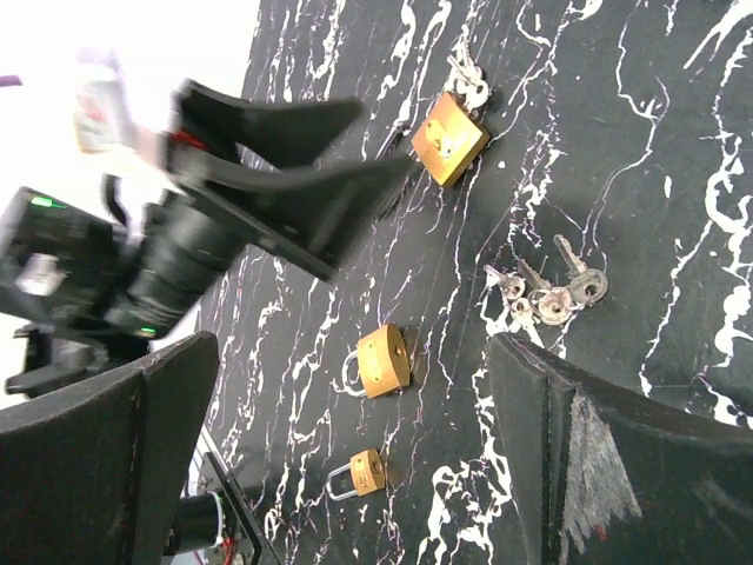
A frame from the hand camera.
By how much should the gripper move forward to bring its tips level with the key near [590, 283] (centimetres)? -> 6.9 centimetres
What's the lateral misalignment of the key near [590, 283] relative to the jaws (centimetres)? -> right 11.9 centimetres
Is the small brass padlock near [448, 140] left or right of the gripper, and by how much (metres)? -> right 0.060 metres
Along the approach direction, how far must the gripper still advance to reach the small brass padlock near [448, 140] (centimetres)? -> 19.2 centimetres
